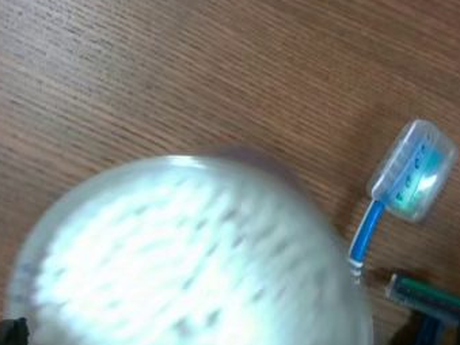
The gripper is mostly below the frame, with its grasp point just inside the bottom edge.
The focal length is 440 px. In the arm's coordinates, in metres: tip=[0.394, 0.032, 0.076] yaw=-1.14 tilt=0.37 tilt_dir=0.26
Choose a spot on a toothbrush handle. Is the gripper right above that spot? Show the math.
Toothbrush handle: at (375, 207)
Spot straight below the gripper: (227, 248)
Gap right in the image ≈ 0.060 m
Gap up in the image ≈ 0.019 m
Image right, in the arm's axes = (cos(yaw), sin(yaw)) = (cos(-1.14), sin(-1.14)) = (0.418, -0.909)
Image up, in the arm's axes = (-sin(yaw), cos(yaw)) = (0.909, 0.418)
Move = gap right * image right + gap up * image up = 0.060 * (0.418, -0.909) + 0.019 * (0.909, 0.418) = (0.042, -0.047) m
Target = tip + move = (0.394, 0.032) + (0.042, -0.047) = (0.436, -0.015) m
Length of the move = sqrt(0.042^2 + (-0.047)^2) = 0.063 m
Lined up (within 0.02 m)? 0.063 >= 0.02, so no
